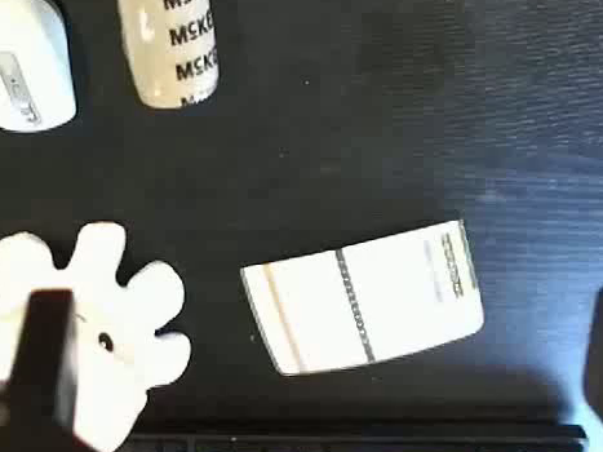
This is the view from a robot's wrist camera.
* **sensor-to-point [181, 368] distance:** 68.5 cm
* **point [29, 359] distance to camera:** 12.7 cm
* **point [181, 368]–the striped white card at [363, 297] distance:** 14.1 cm
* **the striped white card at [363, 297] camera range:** 66.7 cm
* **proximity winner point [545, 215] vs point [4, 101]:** point [4, 101]
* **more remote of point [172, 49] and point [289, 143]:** point [289, 143]
